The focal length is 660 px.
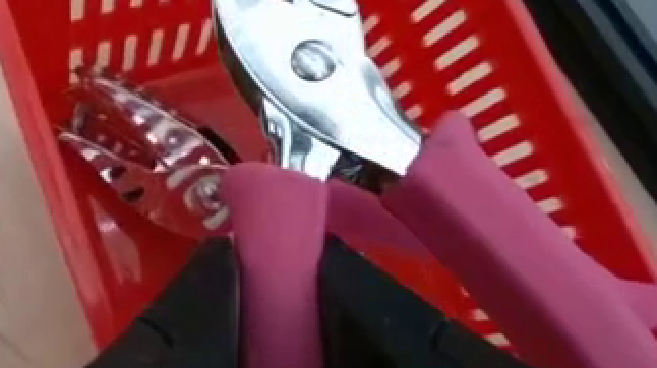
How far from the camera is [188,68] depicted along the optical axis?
0.560 feet

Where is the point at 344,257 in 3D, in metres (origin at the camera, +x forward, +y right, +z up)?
(0.099, 0.002, -0.011)

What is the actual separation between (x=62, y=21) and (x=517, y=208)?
0.306ft

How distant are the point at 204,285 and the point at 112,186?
6.5 cm

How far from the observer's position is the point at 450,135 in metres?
0.106

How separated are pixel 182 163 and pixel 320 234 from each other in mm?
44

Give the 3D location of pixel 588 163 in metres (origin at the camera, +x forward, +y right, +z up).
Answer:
(0.150, 0.053, 0.005)

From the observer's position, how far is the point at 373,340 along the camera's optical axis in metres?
0.075

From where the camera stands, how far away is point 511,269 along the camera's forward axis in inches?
3.93

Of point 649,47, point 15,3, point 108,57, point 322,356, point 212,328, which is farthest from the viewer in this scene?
point 649,47

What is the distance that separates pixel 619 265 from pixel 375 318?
3.53 inches

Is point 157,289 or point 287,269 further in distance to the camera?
point 157,289

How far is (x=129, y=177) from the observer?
0.449 ft

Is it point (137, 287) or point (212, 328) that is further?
point (137, 287)

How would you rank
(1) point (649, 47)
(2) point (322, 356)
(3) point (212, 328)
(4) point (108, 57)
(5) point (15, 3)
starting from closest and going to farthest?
(3) point (212, 328) → (2) point (322, 356) → (5) point (15, 3) → (4) point (108, 57) → (1) point (649, 47)

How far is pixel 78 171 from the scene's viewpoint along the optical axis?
153mm

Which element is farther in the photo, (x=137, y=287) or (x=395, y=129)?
(x=137, y=287)

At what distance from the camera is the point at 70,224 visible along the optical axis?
0.332 ft

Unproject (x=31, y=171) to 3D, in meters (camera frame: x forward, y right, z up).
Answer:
(0.151, -0.072, 0.003)

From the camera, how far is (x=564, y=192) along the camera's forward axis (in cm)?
15.6

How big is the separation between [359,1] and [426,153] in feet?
0.270

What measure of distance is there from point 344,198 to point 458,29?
0.070 m

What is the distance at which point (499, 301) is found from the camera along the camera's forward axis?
0.330 ft
